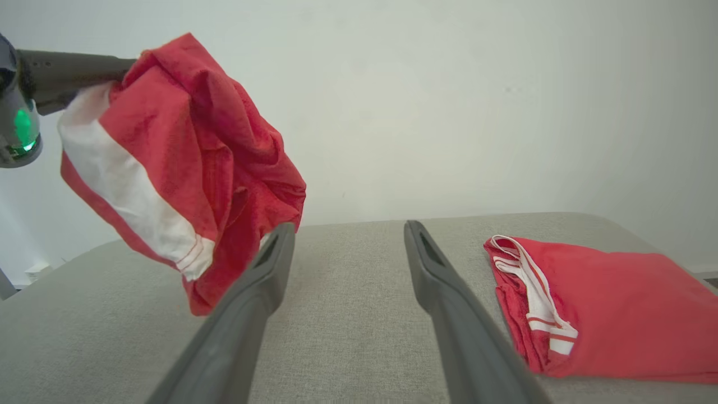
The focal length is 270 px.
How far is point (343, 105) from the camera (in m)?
0.605
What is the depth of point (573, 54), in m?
0.516
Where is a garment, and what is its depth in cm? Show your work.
Pixel: (185, 163)
Endpoints: (115, 230), (251, 100)
Size in pixels = √((251 − 115)² + (230 − 100)²) = 188 px
True size ≈ 12.7 cm
Distance from the camera = focal length × true size ÷ size in pixels = 270 × 12.7 ÷ 188 = 18.2 cm
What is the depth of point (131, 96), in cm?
16.4
